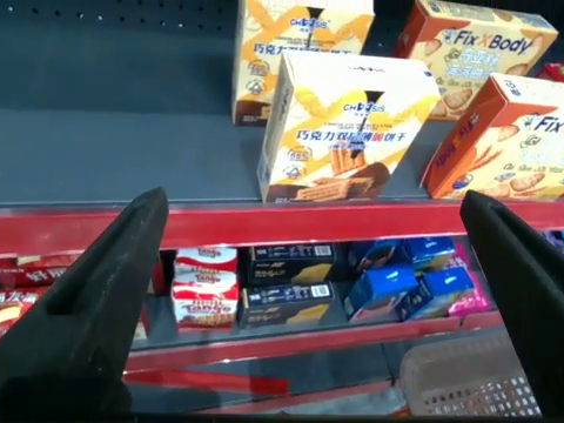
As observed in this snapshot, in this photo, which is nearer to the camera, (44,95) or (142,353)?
(44,95)

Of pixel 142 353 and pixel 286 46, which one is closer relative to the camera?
pixel 286 46

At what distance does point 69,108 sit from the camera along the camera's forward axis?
36.7 cm

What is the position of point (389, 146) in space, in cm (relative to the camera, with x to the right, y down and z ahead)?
(8.4, -5.1, 29.9)

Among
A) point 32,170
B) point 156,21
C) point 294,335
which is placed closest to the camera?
point 32,170

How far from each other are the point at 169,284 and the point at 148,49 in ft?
1.225

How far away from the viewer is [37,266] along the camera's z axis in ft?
1.815

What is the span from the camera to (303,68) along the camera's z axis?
25.2 cm

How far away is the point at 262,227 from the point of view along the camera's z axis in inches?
13.82

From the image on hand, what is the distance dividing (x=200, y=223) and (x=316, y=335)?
444 millimetres

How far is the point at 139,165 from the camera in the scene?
344 mm

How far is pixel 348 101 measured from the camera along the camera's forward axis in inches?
10.10

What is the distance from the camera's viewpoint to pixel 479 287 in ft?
2.777

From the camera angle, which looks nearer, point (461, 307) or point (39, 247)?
point (39, 247)

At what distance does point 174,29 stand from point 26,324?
47.0 cm

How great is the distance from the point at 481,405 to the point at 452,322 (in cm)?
44.6

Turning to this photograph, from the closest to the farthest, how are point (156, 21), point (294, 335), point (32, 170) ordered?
point (32, 170), point (156, 21), point (294, 335)

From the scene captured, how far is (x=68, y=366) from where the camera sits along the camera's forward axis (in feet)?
0.213

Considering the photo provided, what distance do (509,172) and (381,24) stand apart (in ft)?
0.914

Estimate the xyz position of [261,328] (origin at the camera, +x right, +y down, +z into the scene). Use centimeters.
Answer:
(-3.7, 20.7, 67.9)

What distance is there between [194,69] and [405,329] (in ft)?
2.090

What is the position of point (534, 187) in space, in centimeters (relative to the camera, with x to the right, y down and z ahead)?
(25.9, -2.5, 38.6)

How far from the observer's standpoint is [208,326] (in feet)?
2.121
